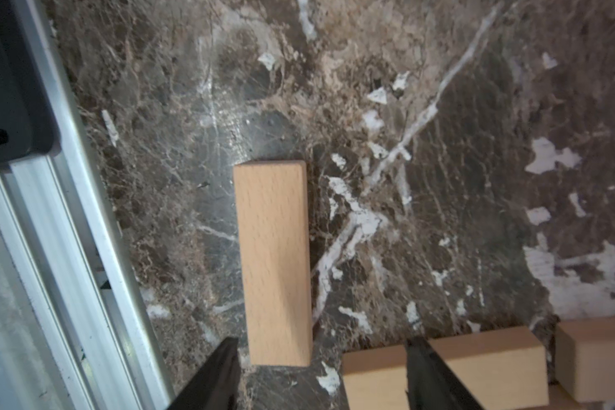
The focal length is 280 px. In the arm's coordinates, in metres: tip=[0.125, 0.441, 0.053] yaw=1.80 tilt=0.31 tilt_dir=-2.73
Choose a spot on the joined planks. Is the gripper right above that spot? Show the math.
Joined planks: pixel (487, 372)
Spot straight below the gripper: (327, 287)
Offset right in the image ≈ 0.072 m
Offset up in the image ≈ -0.028 m
Image right, in the arm's axes = (cos(yaw), sin(yaw)) = (cos(1.80), sin(1.80)) = (-0.227, 0.974)
Image up, in the arm's axes = (-sin(yaw), cos(yaw)) = (-0.974, -0.227)
Move = offset right · image right + offset up · image up = 0.072 · (-0.227, 0.974) + (-0.028) · (-0.974, -0.227) = (0.011, 0.076) m
Goal = tip + move = (0.125, 0.441) + (0.011, 0.076) = (0.136, 0.517) m
Distance to move = √(0.011² + 0.076²) = 0.077 m
Lined up (within 0.02 m)? 0.077 ≥ 0.02, so no
